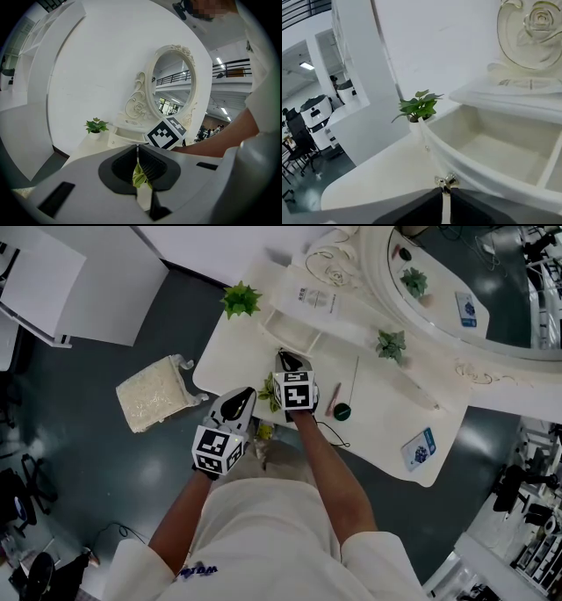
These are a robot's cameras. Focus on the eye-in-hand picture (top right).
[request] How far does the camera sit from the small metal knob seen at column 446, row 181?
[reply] Roughly 0.102 m.
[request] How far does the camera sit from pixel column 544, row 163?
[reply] Roughly 0.095 m.
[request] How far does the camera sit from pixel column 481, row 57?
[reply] Roughly 0.308 m.
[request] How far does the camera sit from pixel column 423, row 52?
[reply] Roughly 0.544 m.
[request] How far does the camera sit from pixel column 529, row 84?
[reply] Roughly 0.128 m.
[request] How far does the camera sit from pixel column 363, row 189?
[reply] Roughly 0.176 m.
